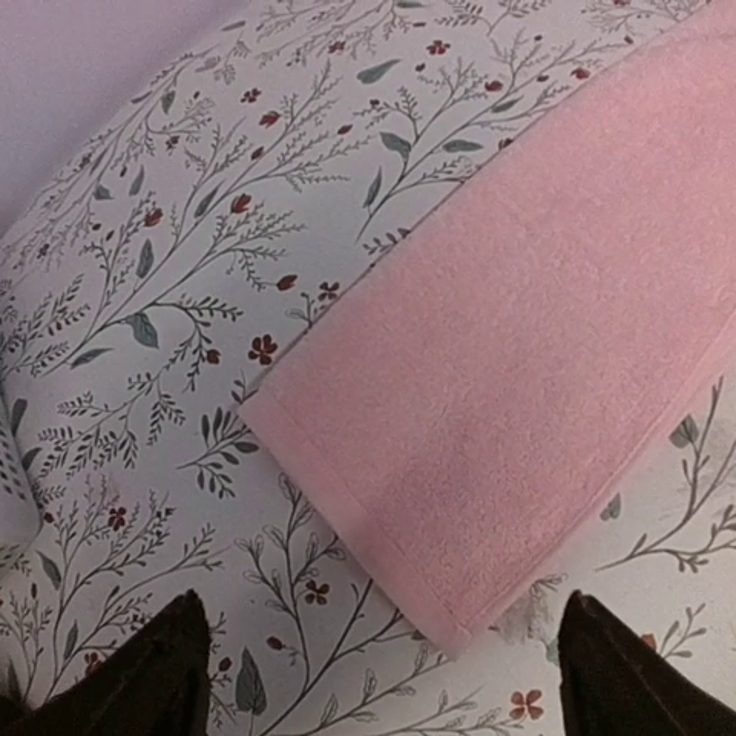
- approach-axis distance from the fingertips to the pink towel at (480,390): 13.8 centimeters
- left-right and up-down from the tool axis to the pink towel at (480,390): 4.2 centimeters right, then 2.2 centimeters down
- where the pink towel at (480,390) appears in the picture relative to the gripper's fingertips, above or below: above
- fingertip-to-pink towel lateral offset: 4.2 centimeters right
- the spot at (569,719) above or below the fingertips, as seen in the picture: below
